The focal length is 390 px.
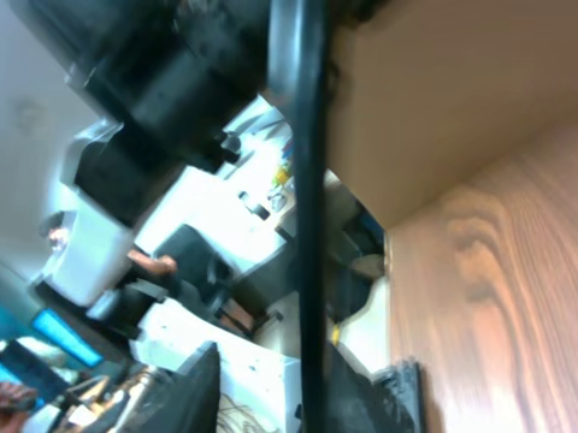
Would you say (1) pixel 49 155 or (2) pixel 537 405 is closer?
(2) pixel 537 405

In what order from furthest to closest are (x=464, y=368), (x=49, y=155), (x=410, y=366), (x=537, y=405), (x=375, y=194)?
1. (x=49, y=155)
2. (x=375, y=194)
3. (x=410, y=366)
4. (x=464, y=368)
5. (x=537, y=405)

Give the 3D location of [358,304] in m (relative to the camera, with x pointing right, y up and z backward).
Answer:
(0.391, -0.502, -2.232)

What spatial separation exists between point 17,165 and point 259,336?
92.44 inches

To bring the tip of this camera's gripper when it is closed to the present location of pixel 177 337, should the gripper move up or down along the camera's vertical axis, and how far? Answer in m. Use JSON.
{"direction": "down", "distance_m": 0.093}

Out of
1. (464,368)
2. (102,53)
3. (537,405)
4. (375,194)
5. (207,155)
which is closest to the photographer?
(102,53)

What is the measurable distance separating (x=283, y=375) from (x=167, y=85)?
309 millimetres

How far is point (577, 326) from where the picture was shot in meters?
0.428

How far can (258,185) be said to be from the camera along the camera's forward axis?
2.394 meters

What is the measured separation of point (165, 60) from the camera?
186mm

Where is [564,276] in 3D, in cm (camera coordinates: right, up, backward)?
(33.5, -7.2, -48.3)

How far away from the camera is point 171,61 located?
18.5cm

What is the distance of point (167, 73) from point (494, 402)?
1.528 ft

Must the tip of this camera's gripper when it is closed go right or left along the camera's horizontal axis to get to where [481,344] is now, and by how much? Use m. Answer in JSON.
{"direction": "right", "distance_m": 0.247}

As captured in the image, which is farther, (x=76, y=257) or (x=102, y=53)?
(x=76, y=257)

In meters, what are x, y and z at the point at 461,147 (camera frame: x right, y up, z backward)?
(0.343, 0.138, -0.785)

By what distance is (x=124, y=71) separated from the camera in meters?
0.192

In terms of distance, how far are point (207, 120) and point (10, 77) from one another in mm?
3287

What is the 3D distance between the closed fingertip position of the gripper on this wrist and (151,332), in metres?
0.351

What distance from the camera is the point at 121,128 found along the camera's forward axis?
208mm

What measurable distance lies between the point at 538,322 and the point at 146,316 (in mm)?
449

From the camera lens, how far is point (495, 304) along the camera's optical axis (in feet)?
1.738

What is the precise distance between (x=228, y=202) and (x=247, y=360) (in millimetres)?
2106

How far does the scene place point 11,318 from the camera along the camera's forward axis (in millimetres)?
3409

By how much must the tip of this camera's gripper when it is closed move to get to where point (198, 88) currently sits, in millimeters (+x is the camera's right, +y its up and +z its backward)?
(-40, 96, -90)

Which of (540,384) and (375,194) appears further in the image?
(375,194)

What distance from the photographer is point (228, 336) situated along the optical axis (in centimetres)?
42.1
